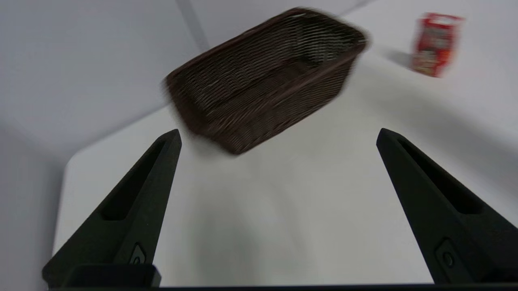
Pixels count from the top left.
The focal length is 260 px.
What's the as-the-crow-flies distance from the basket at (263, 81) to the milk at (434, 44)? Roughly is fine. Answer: 12 in
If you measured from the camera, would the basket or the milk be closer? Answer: the milk
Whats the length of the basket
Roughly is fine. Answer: 11 in
